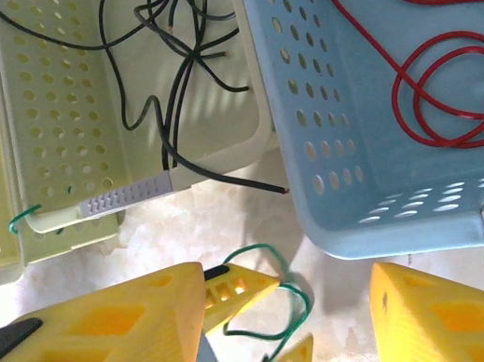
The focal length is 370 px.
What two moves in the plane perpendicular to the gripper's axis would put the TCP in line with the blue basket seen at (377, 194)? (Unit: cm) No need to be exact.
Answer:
Right: 5 cm and down: 4 cm
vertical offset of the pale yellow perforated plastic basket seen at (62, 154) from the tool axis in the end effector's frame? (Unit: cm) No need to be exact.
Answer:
Down: 6 cm
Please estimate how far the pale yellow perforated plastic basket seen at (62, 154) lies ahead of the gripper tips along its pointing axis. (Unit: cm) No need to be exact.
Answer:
18 cm
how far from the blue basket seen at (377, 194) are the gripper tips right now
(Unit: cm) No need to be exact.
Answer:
12 cm
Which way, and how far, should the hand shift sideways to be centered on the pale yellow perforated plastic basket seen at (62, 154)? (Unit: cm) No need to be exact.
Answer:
Left: 17 cm
